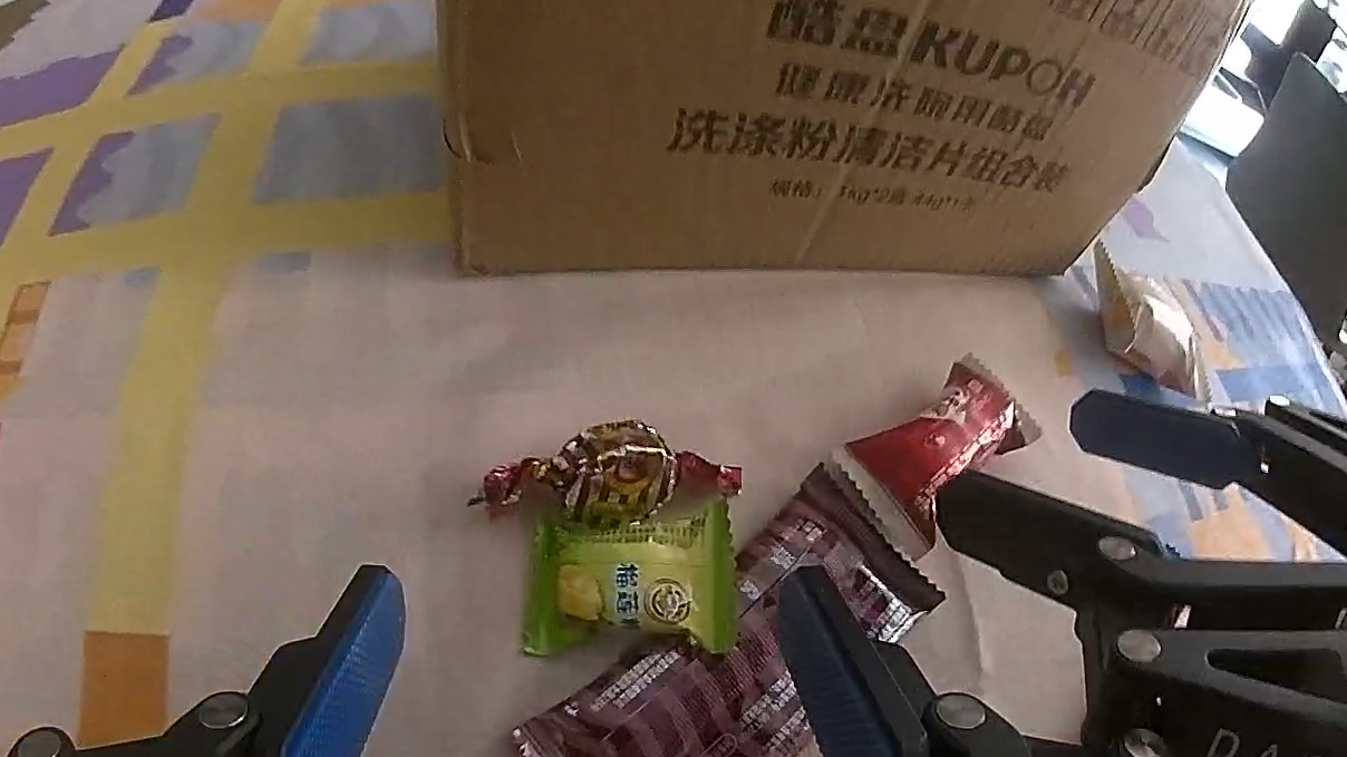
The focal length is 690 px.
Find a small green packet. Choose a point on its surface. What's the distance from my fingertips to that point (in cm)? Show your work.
Where the fingertips would meet: pixel (589, 579), depth ≈ 13.1 cm
Small green packet: pixel (657, 575), depth ≈ 13.3 cm
Forward = object depth − fingertip depth = 13.3 − 13.1 = 0.2 cm
Right of the fingertips ≈ 1.3 cm
Down from the fingertips ≈ 0.0 cm
Straight-line distance = √(forward² + right² + down²) = √(0.2² + 1.3² + 0.0²) = 1.3 cm
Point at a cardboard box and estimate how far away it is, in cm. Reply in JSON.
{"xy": [768, 1], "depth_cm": 12.2}
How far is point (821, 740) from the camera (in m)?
0.090
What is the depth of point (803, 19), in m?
0.126
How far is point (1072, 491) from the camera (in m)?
0.175
